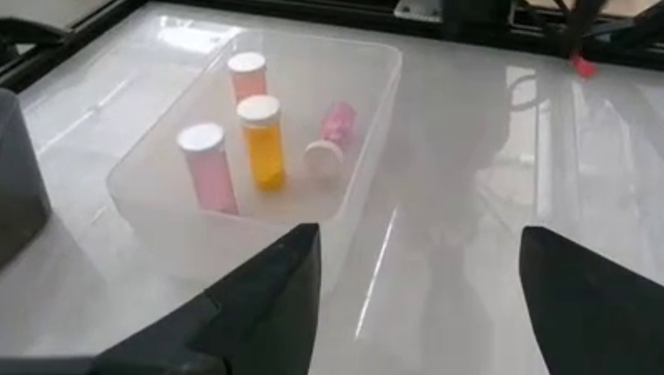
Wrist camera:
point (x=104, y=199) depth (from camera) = 37 cm.
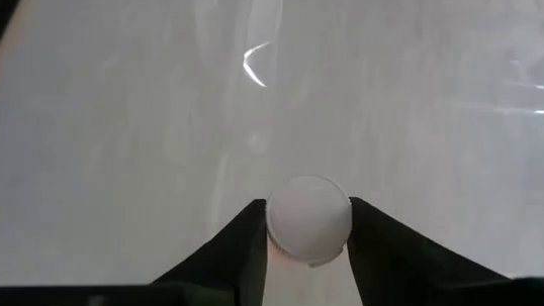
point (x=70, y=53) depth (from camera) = 21 cm.
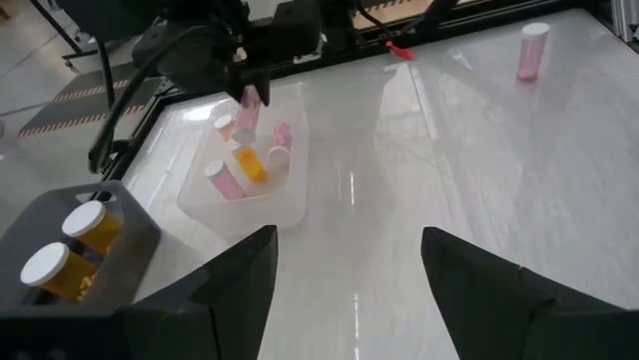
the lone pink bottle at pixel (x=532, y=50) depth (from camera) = 37 cm.
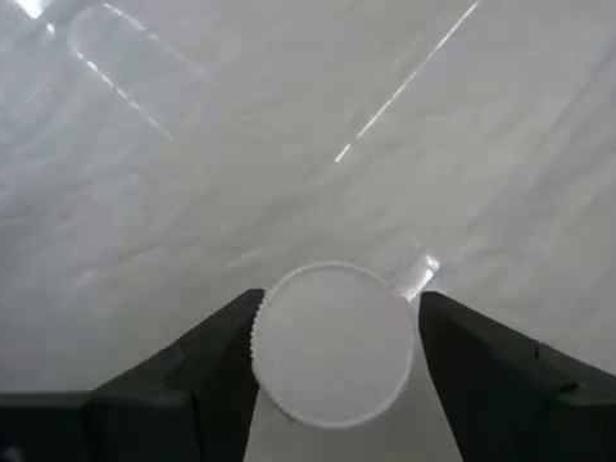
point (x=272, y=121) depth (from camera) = 14 cm.
